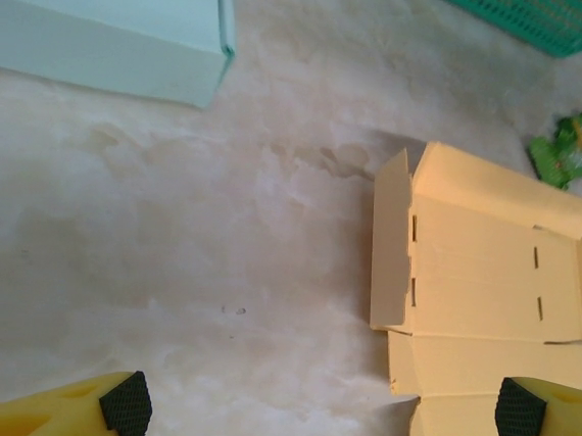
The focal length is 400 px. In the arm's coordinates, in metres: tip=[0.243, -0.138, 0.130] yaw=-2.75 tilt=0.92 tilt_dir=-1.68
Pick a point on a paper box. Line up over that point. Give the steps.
Paper box: at (493, 290)
Going straight down, the gripper lands at: (189, 386)
Error right in the image ≈ 0.222 m
Error up in the image ≈ 0.071 m
Image right, in the arm's axes = (cos(yaw), sin(yaw)) = (cos(-2.75), sin(-2.75)) = (-0.924, -0.382)
Image up, in the arm's axes = (-sin(yaw), cos(yaw)) = (0.382, -0.924)
Move = error right × image right + error up × image up = 0.222 × (-0.924, -0.382) + 0.071 × (0.382, -0.924) = (-0.178, -0.150) m
Target = tip + move = (0.243, -0.138) + (-0.178, -0.150) = (0.065, -0.288) m
Distance to move = √((-0.178)² + (-0.150)²) = 0.233 m
Lined up already (within 0.02 m)? 0.233 ≥ 0.02, so no
